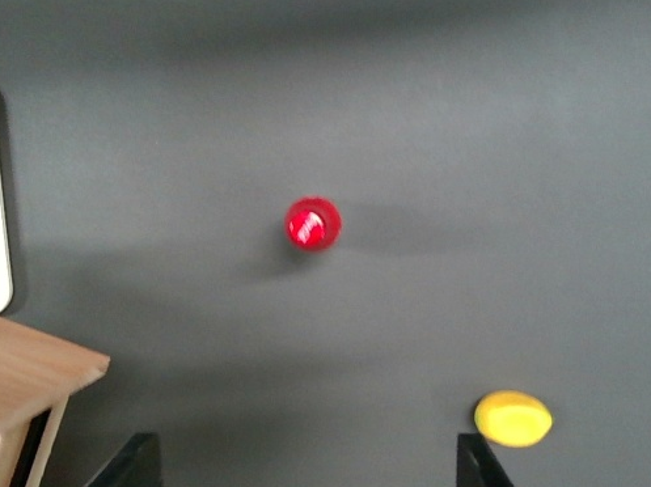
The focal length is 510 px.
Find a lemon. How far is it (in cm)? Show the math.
Location: (514, 420)
Opposite edges: (475, 406), (548, 430)
Size in pixels = sqrt((548 - 475)**2 + (430 - 406)**2) = 77 px
Real size ~ 8.4 cm
Depth = focal length * real size / size in pixels = 510 * 8.4 / 77 = 55.6 cm
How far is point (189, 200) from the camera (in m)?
0.570
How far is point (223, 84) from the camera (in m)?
0.556
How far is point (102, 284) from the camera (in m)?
0.580
